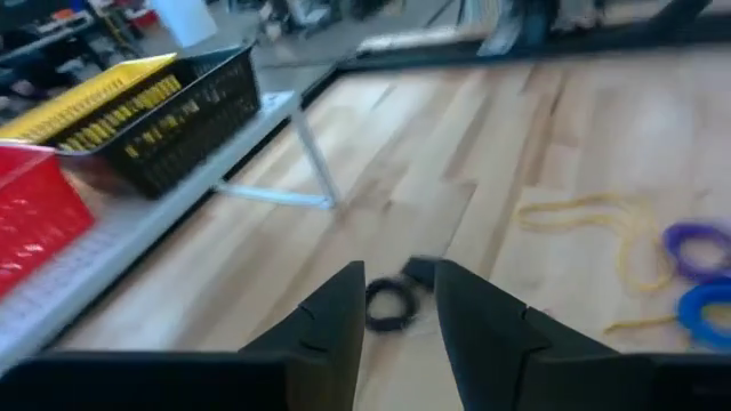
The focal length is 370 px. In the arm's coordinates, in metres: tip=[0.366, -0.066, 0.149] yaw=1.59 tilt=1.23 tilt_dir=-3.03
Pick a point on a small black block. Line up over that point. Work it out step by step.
Small black block: at (419, 272)
Where the gripper would land: below the image
Gap right in the image ≈ -0.007 m
Gap up in the image ≈ 0.132 m
Image right, in the arm's axes = (cos(yaw), sin(yaw)) = (cos(1.59), sin(1.59)) = (-0.019, 1.000)
Image up, in the arm's axes = (-sin(yaw), cos(yaw)) = (-1.000, -0.019)
Move = gap right · image right + gap up · image up = -0.007 · (-0.019, 1.000) + 0.132 · (-1.000, -0.019) = (-0.132, -0.010) m
New position = tip + move = (0.366, -0.066) + (-0.132, -0.010) = (0.234, -0.076) m
Length of the move = √((-0.132)² + (-0.010)²) = 0.132 m
Already lined up (within 0.02 m)? 0.132 ≥ 0.02, so no
